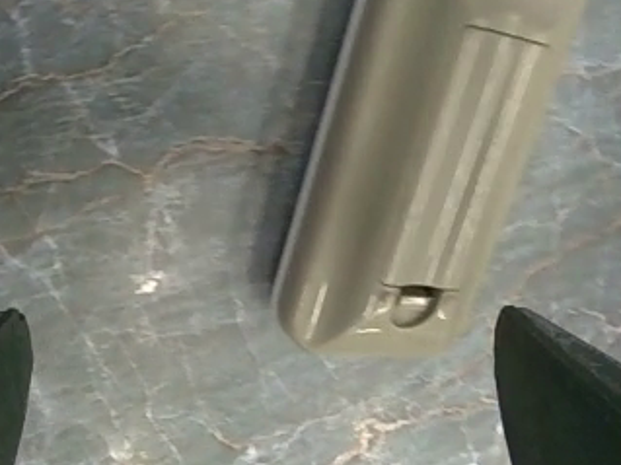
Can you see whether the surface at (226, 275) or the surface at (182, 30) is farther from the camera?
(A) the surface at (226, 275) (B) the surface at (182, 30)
(A)
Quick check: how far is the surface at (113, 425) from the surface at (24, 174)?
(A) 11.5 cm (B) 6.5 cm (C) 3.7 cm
(B)
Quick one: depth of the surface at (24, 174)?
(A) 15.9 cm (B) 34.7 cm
(A)
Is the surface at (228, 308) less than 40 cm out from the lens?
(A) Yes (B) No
(A)
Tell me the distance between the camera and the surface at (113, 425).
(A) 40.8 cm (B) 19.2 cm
(B)
